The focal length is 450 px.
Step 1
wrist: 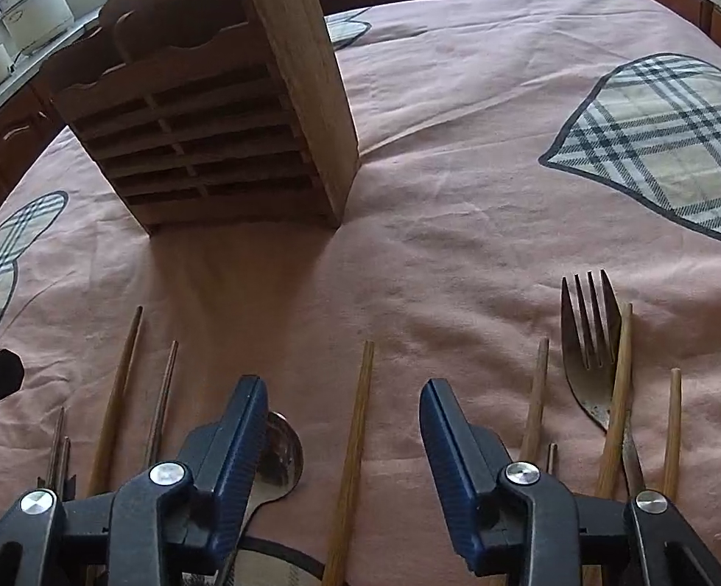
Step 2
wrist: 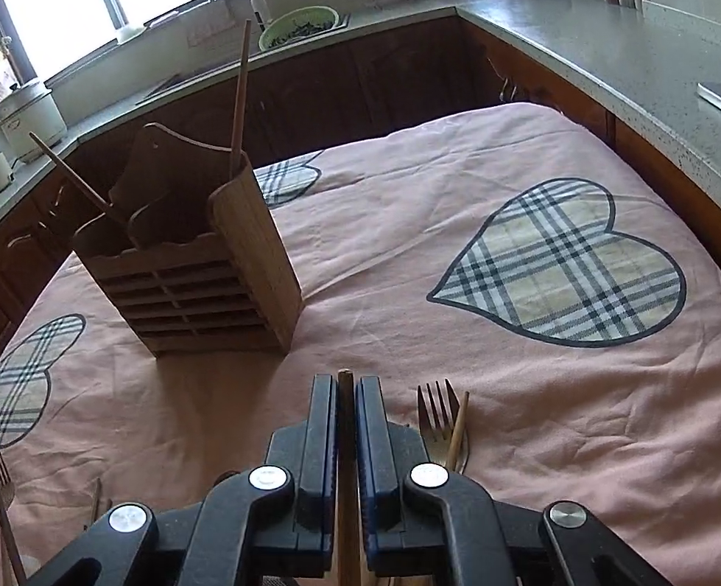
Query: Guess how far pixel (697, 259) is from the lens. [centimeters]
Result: Approximately 28.4 centimeters.
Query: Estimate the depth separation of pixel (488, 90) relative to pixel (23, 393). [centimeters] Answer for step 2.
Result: Approximately 72.7 centimeters.
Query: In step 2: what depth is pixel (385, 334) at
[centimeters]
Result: Approximately 33.4 centimeters.
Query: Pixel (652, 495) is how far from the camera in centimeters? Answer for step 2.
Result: Approximately 17.9 centimeters.
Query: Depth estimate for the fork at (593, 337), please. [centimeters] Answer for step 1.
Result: Approximately 15.8 centimeters.
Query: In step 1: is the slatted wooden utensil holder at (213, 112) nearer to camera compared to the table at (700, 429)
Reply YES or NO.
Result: NO.
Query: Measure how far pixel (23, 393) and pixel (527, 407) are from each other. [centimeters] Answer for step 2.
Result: Approximately 48.9 centimeters.
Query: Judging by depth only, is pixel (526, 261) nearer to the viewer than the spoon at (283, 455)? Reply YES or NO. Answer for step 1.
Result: NO.
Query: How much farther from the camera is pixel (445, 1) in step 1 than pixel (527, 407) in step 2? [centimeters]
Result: 18.0 centimeters.
